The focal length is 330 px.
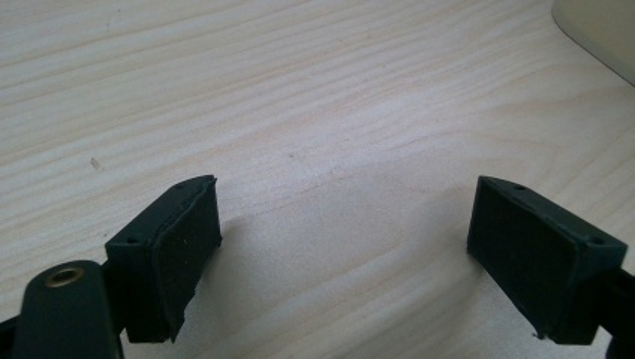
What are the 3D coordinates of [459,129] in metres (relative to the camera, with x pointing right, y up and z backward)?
(0.054, 0.019, -0.124)

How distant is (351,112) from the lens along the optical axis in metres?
0.127

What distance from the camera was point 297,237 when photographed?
0.339 feet

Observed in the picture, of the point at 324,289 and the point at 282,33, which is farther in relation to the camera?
the point at 282,33

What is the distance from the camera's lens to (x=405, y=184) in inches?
4.42

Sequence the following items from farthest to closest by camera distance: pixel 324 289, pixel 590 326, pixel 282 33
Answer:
1. pixel 282 33
2. pixel 324 289
3. pixel 590 326

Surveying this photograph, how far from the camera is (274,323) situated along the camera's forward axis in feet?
0.300

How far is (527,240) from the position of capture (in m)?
0.071

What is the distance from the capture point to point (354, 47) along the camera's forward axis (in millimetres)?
145

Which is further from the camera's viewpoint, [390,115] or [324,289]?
[390,115]

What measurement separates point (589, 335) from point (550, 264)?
0.015 metres

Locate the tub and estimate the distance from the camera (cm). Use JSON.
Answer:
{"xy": [599, 29], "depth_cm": 13.6}

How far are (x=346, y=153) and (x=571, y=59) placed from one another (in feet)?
0.369

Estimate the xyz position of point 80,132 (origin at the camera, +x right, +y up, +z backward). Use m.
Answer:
(-0.091, 0.018, -0.123)

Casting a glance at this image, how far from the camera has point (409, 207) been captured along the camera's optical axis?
10.8 centimetres

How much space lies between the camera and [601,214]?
4.22 inches

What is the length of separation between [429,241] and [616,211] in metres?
0.065

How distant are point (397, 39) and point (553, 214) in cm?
10.7
